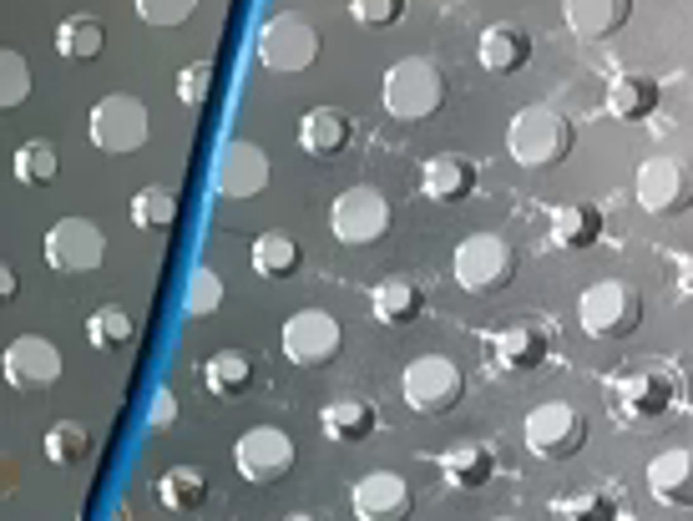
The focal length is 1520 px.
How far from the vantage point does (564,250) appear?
0.798ft

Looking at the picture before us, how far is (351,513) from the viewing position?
24.5cm

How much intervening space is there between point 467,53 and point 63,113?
2.43 inches

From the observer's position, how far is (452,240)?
0.794ft

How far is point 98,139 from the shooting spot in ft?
0.778

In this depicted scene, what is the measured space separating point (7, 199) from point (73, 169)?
11mm

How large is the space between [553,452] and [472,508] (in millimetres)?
15

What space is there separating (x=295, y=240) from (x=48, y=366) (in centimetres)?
4.4

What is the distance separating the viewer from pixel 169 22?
23.6 cm

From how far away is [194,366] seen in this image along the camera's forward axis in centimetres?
24.1

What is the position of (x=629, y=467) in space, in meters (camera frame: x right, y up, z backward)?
(0.044, -0.033, -0.247)

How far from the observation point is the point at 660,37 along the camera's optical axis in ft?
0.792

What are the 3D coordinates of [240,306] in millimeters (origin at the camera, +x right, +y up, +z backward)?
(-16, -7, -241)

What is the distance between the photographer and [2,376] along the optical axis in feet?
0.785

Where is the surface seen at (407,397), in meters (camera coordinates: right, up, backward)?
(0.010, -0.021, -0.243)

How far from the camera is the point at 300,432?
0.243 metres

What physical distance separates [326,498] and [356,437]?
1.1 cm

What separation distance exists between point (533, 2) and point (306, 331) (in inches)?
2.31
